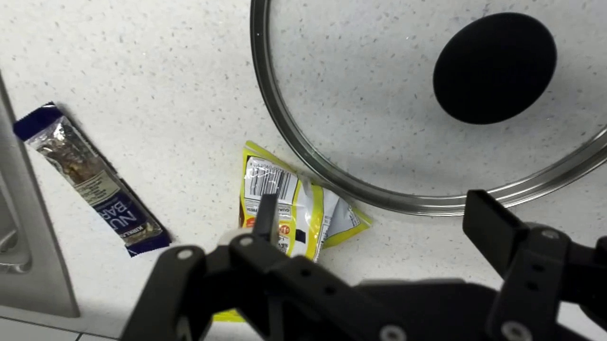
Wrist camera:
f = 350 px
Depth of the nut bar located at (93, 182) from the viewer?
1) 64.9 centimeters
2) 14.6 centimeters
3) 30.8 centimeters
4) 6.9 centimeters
3)
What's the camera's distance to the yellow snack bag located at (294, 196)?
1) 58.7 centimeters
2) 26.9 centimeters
2)
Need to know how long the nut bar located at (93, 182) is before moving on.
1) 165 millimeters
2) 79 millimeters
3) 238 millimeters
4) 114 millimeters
1)
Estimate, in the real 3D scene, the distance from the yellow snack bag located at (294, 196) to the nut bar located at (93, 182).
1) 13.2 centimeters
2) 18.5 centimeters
2)
